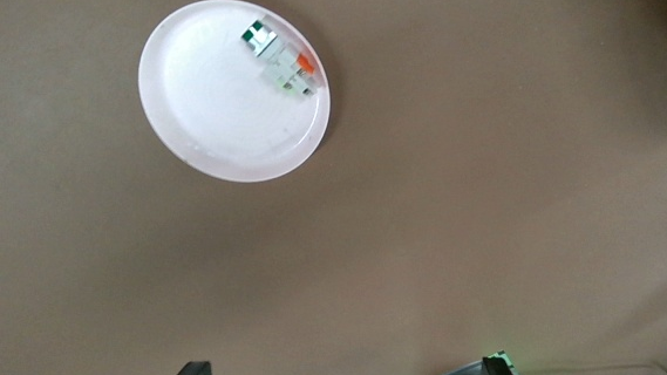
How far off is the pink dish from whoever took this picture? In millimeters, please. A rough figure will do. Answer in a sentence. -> The distance between the lens and the pink dish is 469mm.
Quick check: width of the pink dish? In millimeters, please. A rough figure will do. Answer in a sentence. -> Edge to edge, the pink dish spans 187mm.
